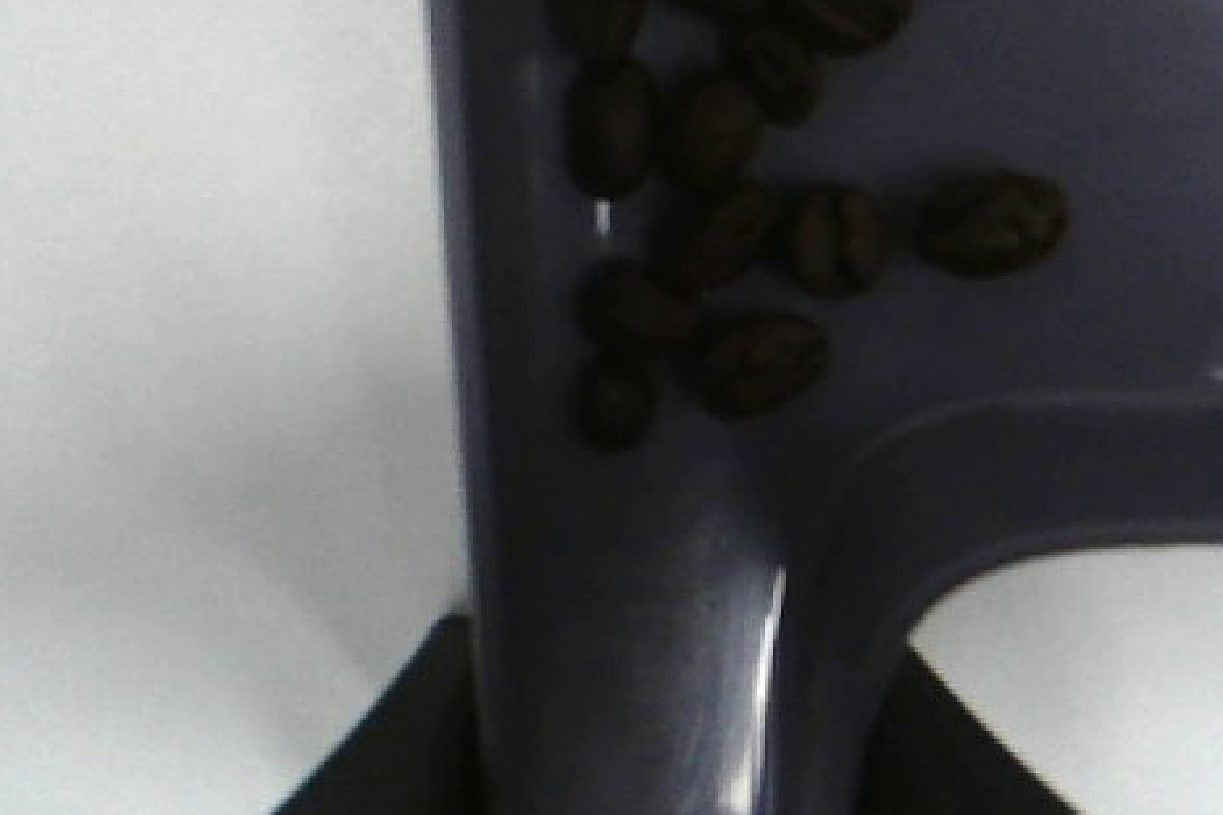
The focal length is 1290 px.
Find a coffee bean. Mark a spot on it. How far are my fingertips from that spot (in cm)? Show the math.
Where the fingertips would meet: at (654, 712), depth ≈ 12.1 cm
Coffee bean: at (990, 224), depth ≈ 12.0 cm
Forward = object depth - fingertip depth = 12.0 - 12.1 = -0.1 cm
Right of the fingertips ≈ 3.1 cm
Down from the fingertips ≈ -4.5 cm
Straight-line distance = sqrt(forward^2 + right^2 + down^2) = sqrt((-0.1)^2 + 3.1^2 + (-4.5)^2) = 5.5 cm
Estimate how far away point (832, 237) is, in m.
0.121
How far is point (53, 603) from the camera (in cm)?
14.7
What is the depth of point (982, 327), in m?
0.128
